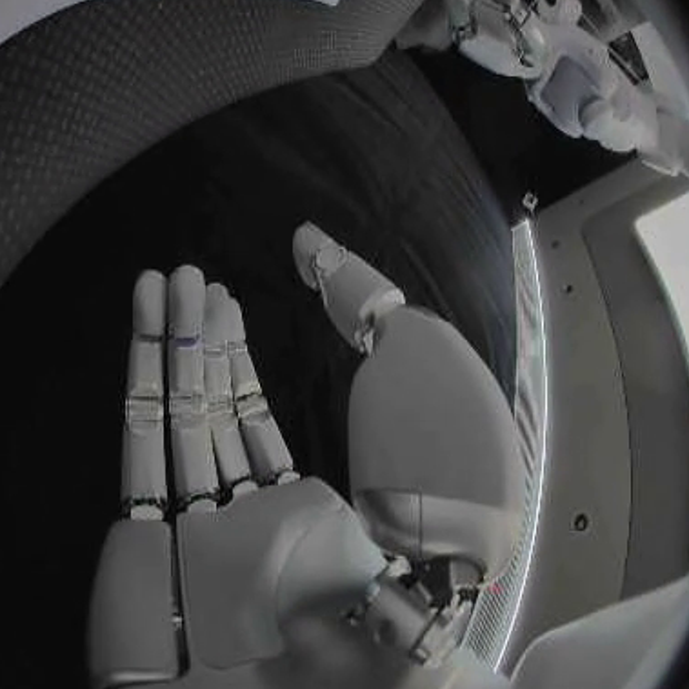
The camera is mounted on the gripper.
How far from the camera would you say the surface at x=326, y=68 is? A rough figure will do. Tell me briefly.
Roughly 15 inches from the viewpoint.

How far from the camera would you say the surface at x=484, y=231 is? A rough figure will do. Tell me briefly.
Roughly 68 inches from the viewpoint.

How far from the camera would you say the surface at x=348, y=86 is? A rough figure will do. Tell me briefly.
Roughly 40 inches from the viewpoint.

